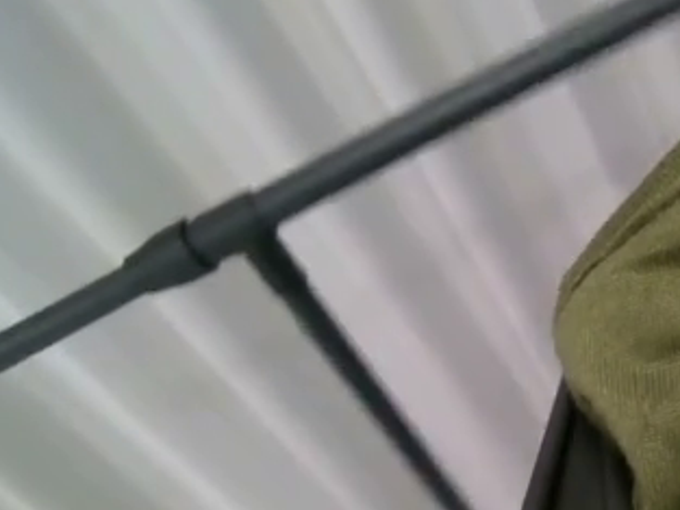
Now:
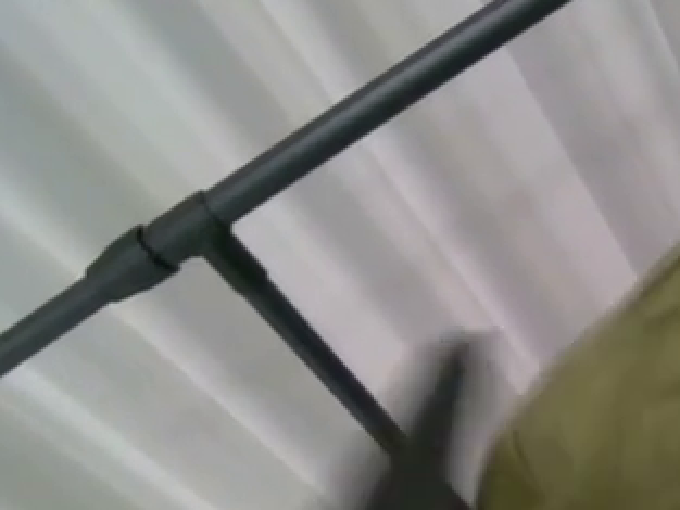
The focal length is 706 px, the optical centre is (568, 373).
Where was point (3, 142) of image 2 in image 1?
[36, 99]
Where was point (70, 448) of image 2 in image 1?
[74, 410]
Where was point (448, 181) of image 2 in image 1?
[479, 178]
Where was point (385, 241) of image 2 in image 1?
[410, 233]
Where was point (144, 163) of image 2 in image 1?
[176, 133]
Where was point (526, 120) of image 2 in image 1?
[564, 124]
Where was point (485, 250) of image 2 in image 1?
[509, 251]
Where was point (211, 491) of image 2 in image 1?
[211, 465]
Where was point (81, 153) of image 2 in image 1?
[114, 116]
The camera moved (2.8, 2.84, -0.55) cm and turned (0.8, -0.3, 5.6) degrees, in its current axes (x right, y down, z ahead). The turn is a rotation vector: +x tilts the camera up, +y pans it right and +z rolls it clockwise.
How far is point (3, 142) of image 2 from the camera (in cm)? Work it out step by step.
Match in image 1: (36, 99)
Lens distortion: too large to triangulate
Depth by eye ≈ 85.7 cm
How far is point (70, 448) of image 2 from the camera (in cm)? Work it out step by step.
Match in image 1: (74, 410)
Lens distortion: too large to triangulate
Depth by eye ≈ 103.7 cm
